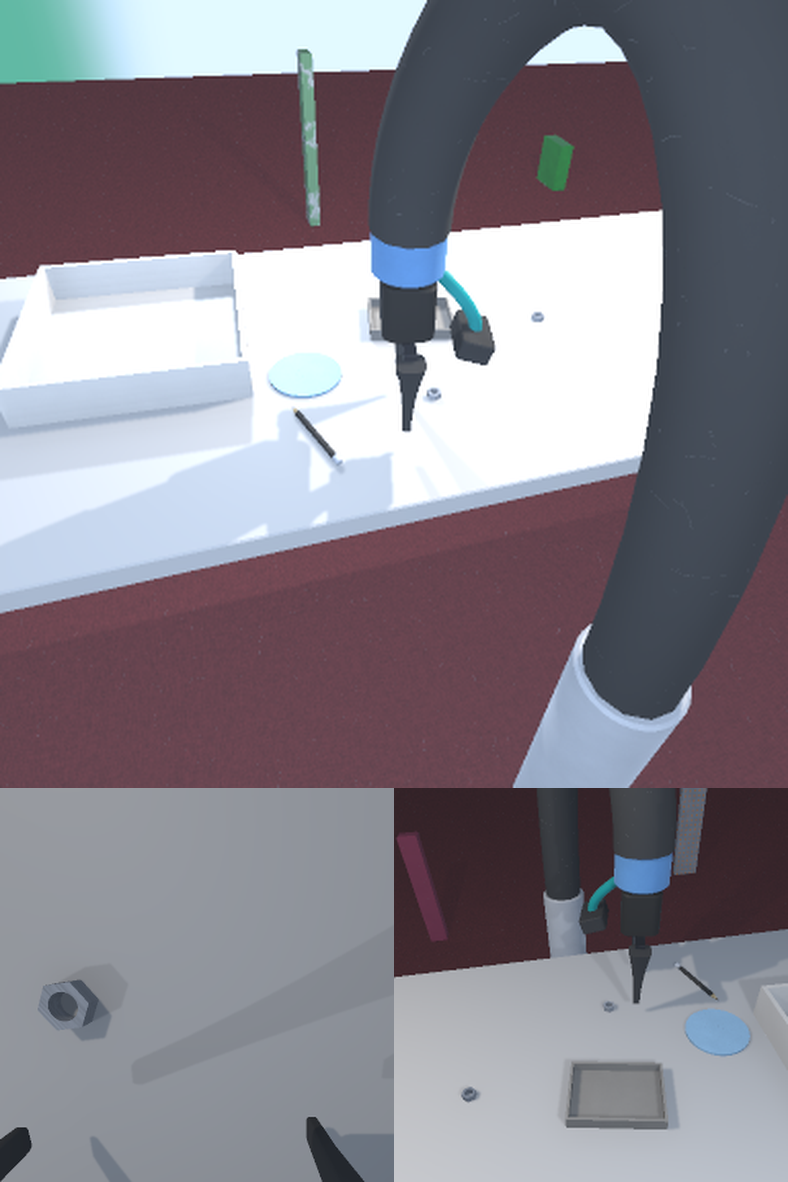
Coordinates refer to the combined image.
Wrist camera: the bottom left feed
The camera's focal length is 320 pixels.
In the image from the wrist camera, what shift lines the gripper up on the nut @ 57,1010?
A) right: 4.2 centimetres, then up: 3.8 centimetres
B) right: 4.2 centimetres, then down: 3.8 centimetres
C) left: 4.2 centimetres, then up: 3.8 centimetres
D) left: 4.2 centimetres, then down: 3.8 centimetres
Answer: C)
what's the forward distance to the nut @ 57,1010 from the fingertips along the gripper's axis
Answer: 2.0 centimetres.
